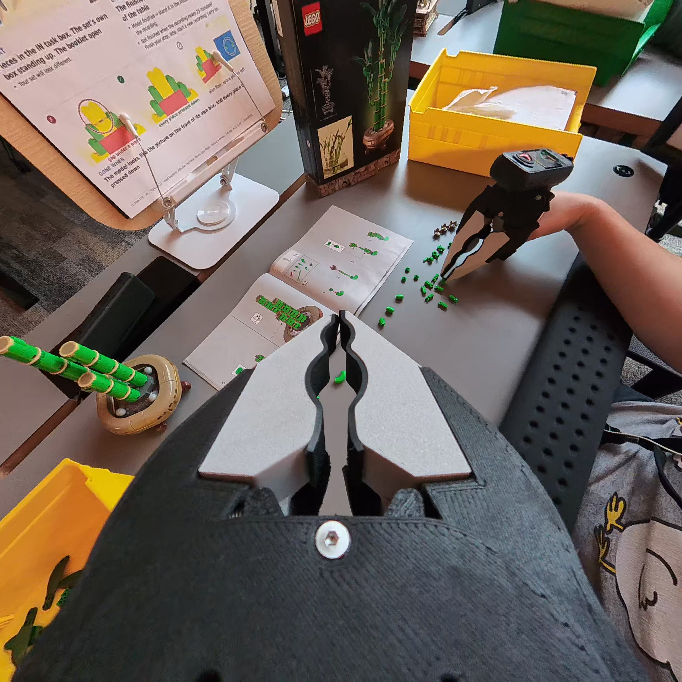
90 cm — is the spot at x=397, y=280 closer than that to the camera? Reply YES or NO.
YES.
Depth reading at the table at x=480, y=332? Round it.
42 cm from the camera.
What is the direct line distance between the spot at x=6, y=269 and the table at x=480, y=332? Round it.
Estimated: 226 cm.
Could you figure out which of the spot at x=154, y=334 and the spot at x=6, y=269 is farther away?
The spot at x=6, y=269 sits farther back.
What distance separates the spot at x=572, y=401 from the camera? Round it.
Around 35 cm.
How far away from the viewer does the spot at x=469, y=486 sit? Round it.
Depth: 6 cm.
